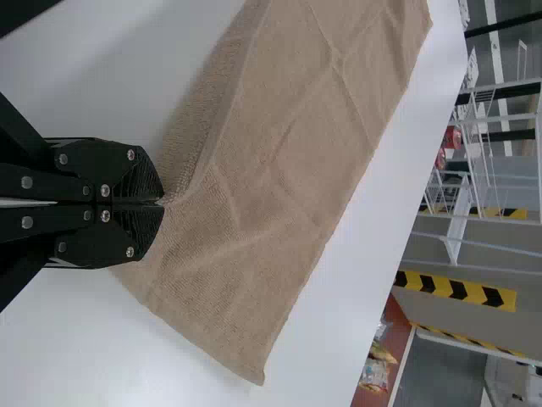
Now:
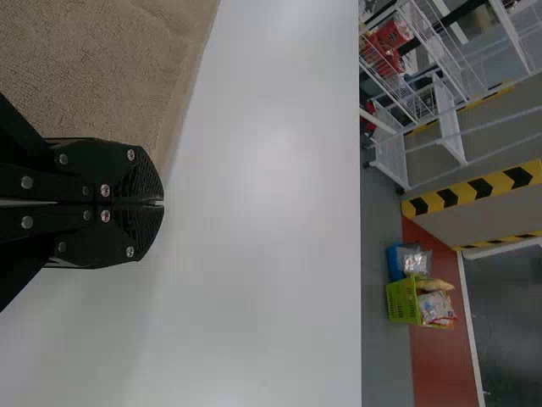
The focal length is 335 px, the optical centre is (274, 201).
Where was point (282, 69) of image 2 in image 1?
[365, 236]
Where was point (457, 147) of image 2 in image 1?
[454, 249]
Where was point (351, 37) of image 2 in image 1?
[417, 199]
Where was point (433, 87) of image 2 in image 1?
[458, 188]
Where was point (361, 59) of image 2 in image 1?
hidden
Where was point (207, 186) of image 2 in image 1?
[298, 330]
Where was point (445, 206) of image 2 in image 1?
[422, 290]
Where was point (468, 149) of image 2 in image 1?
[462, 255]
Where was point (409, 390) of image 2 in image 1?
out of view
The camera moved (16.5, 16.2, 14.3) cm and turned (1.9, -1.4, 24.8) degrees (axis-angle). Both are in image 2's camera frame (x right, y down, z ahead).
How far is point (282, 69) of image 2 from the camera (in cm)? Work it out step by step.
Match in image 1: (365, 236)
Lens distortion: small
With the camera's turn undone = (365, 236) rotated by (-1.9, 1.4, -24.8) degrees = (383, 204)
Shift in y = 204 − 69 = 135 px
Pixels from centre = 204 − 201 = 3 px
Depth = (focal length × move down − pixels from centre × move ahead) / shift = (335 × 16.2 − 3 × 14.3) / 135 = (5427 − 42.9) / 135 = 5384.1 / 135 = 39.9 cm
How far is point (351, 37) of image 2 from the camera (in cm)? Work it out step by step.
Match in image 1: (417, 199)
Lens distortion: small
With the camera's turn undone = (417, 199) rotated by (-1.9, 1.4, -24.8) degrees = (414, 148)
Shift in y = 148 − 37 = 111 px
Pixels from centre = 148 − 201 = -53 px
Depth = (focal length × move down − pixels from centre × move ahead) / shift = (335 × 16.2 − (-53) × 14.3) / 111 = (5427 − (-757.9)) / 111 = 6184.9 / 111 = 55.7 cm
